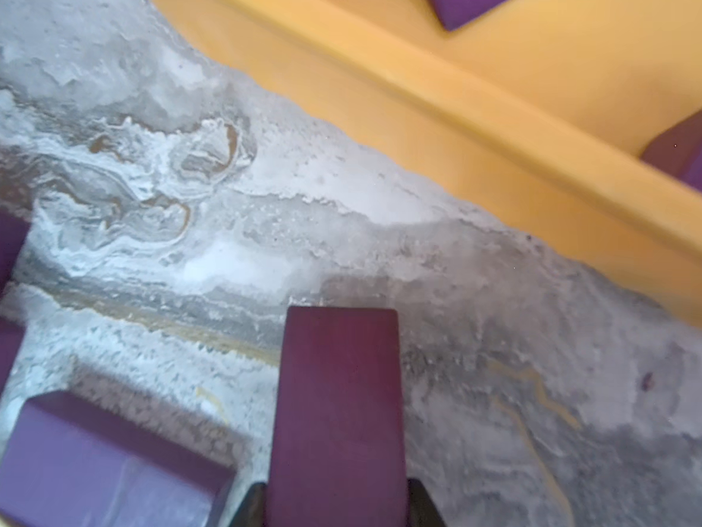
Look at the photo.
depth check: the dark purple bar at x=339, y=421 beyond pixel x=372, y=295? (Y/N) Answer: N
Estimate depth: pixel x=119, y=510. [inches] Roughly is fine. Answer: The camera is 4 in from pixel x=119, y=510.
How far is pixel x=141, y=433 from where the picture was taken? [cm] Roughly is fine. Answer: I'd estimate 11 cm.
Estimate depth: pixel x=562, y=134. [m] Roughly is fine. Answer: Around 0.05 m.
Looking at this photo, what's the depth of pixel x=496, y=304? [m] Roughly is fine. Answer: Somewhere near 0.12 m.
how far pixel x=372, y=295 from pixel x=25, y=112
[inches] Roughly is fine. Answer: ~5 in
